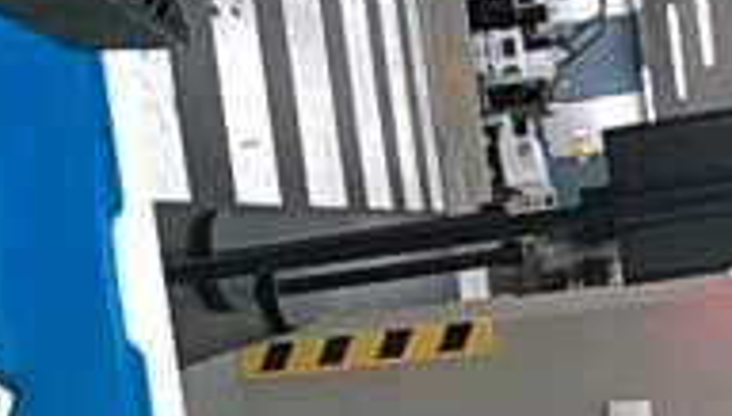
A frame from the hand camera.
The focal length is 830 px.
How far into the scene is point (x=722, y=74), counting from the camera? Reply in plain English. The camera sees point (x=722, y=74) at a depth of 8.09 meters.
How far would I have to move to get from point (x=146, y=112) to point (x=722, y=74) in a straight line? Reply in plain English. Straight-line distance, point (x=146, y=112) to point (x=722, y=74): 7.20 meters.
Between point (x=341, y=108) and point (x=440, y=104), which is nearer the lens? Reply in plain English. Checking point (x=440, y=104) against point (x=341, y=108), the one with less depth is point (x=341, y=108).
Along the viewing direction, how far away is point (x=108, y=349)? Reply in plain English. From where the picture was taken, point (x=108, y=349) is about 0.52 meters away.
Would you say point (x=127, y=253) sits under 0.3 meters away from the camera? No.
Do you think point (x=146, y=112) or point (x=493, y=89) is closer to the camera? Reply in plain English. Looking at point (x=146, y=112) and point (x=493, y=89), what sits nearer the lens is point (x=146, y=112).
